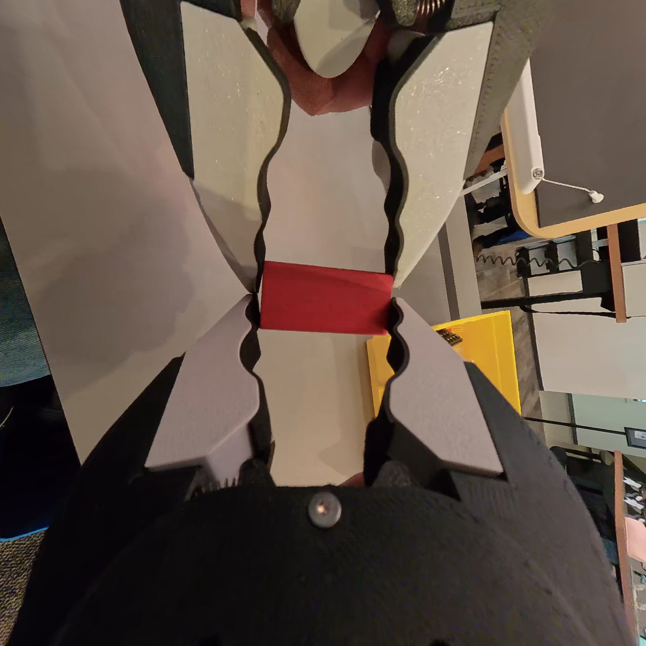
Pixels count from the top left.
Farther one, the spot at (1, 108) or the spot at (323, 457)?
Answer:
spot at (323, 457)
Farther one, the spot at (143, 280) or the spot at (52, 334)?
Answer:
spot at (143, 280)
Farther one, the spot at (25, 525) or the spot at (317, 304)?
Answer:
spot at (25, 525)
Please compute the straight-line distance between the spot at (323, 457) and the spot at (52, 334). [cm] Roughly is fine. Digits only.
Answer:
25
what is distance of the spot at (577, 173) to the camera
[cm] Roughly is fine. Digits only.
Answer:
33
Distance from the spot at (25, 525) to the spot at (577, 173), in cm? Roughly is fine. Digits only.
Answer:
92
